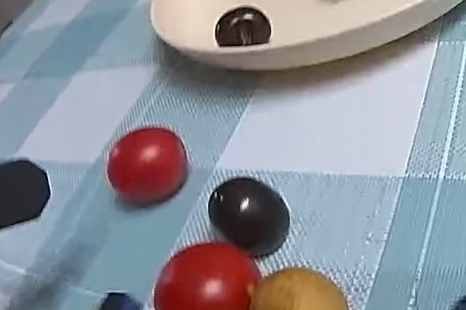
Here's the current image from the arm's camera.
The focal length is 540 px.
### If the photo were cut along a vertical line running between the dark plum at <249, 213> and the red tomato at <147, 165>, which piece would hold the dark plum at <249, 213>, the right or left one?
right

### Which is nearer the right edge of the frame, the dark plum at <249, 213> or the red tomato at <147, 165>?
the dark plum

